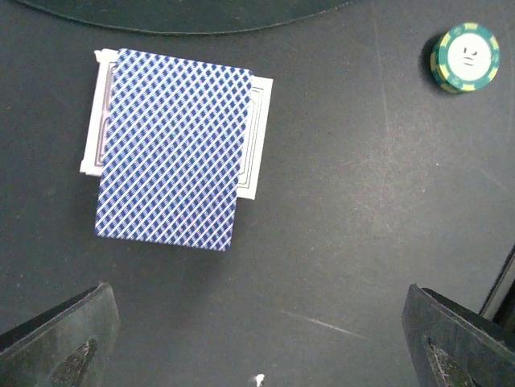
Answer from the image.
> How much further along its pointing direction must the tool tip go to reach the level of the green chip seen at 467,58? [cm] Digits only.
13.3
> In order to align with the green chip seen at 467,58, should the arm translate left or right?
right
